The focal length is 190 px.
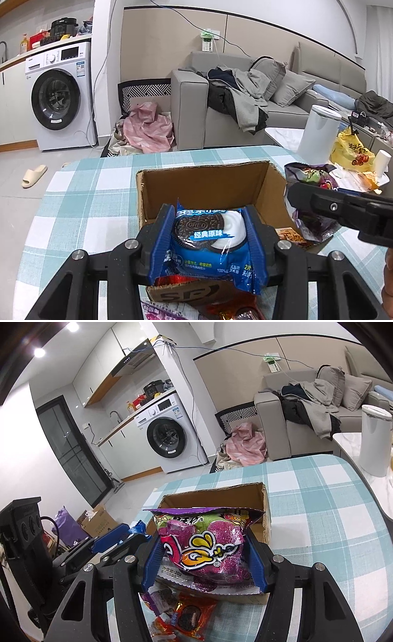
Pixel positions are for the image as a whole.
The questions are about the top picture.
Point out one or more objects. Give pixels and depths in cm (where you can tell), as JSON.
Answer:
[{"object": "washing machine", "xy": [59, 101], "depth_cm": 116.1}, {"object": "open cardboard box", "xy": [207, 183], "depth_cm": 27.6}, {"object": "white cup", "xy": [383, 161]}, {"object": "sofa", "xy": [195, 113], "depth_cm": 121.4}, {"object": "white bin", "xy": [319, 134], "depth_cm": 62.0}, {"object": "blue Oreo packet", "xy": [210, 243], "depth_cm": 9.8}]

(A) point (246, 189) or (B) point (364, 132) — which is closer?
(A) point (246, 189)

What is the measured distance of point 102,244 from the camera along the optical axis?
256 mm

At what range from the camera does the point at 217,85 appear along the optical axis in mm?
1251

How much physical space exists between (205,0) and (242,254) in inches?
82.07

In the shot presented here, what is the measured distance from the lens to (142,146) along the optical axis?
1.284 m

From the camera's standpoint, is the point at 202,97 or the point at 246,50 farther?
the point at 246,50

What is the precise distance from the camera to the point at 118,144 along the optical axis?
1349 mm

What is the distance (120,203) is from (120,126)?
1.340 metres

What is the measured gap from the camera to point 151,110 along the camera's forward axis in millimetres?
1737

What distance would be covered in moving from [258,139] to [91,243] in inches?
51.05

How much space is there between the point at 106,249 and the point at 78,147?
57.26 inches

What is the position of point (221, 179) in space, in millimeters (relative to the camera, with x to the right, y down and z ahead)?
(38, 30, 280)

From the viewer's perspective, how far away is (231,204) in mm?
305

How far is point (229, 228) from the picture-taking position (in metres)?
0.103

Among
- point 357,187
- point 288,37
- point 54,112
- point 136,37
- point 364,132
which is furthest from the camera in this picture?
point 288,37

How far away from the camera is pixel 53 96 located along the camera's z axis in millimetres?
1126

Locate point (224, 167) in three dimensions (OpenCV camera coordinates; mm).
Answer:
(41, 11, 273)
